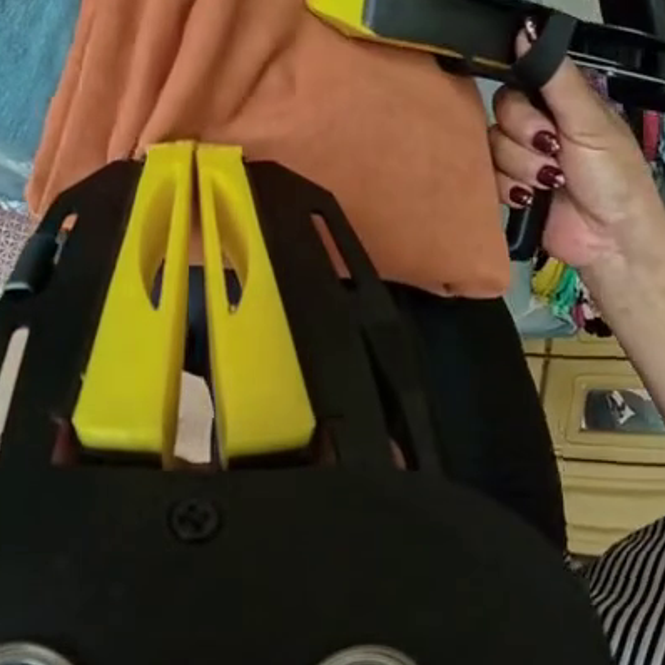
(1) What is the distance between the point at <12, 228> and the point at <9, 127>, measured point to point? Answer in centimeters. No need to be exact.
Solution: about 63 cm
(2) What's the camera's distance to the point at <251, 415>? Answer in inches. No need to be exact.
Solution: about 3 in
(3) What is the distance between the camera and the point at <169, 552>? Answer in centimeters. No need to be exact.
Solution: about 5 cm
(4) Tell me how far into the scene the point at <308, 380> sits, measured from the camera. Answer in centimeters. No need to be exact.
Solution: about 8 cm
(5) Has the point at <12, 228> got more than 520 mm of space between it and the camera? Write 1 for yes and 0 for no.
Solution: 1
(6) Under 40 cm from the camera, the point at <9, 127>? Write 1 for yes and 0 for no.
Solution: 1
